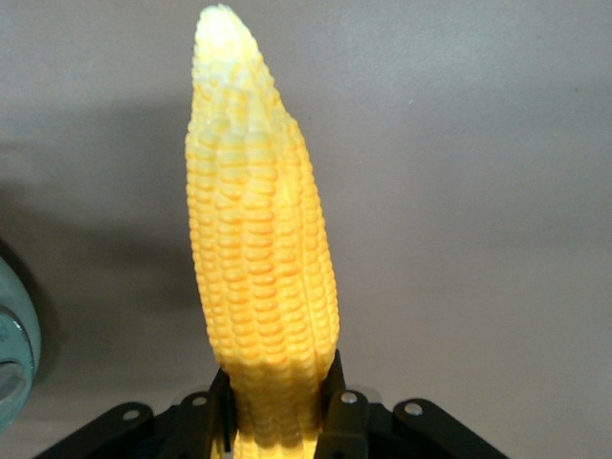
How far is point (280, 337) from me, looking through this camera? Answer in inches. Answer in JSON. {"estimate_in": 4.6}
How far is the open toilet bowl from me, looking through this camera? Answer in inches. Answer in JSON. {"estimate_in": null}
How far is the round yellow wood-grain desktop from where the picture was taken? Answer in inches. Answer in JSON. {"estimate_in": null}
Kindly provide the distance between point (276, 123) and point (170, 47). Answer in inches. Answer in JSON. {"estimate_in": 8.3}
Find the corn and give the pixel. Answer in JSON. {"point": [257, 258]}
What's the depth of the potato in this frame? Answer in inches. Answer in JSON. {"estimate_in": null}
